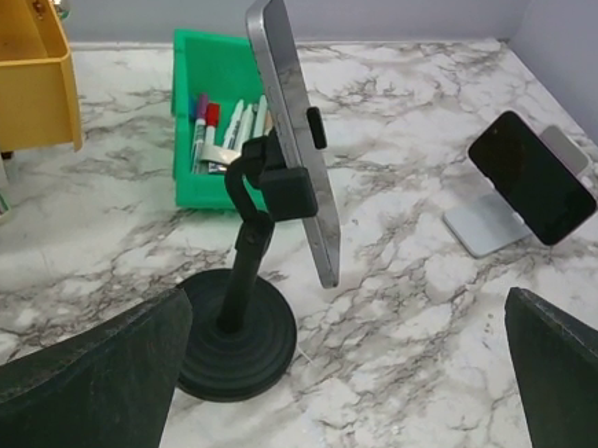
The along-axis distance from the fingertips to the black phone stand at pixel x=244, y=330 works out to 13 cm.
The left/right gap between the gripper fingers and the black phone stand at pixel x=244, y=330 measures 9 cm to the left.
